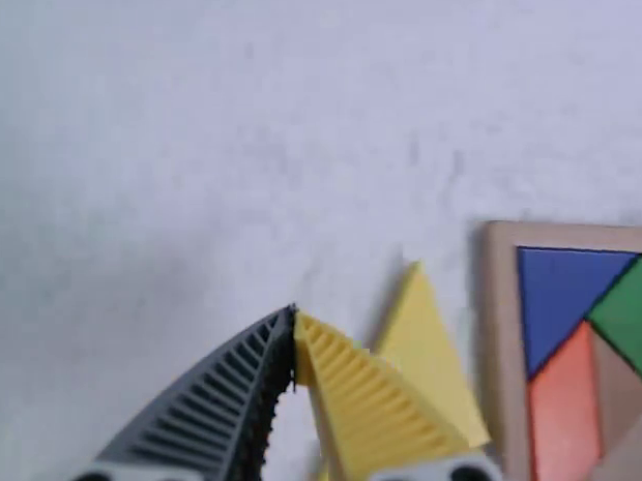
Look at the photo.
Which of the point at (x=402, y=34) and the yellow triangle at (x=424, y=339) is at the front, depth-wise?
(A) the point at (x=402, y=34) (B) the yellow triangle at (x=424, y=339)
B
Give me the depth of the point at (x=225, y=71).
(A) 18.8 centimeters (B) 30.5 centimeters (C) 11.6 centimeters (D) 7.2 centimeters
A
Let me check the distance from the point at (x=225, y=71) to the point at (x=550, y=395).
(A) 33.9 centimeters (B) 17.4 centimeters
B
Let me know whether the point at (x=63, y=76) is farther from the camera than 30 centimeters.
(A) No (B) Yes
A
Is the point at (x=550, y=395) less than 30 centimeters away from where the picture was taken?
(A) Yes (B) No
A
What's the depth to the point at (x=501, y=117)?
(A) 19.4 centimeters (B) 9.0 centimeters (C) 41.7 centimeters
A
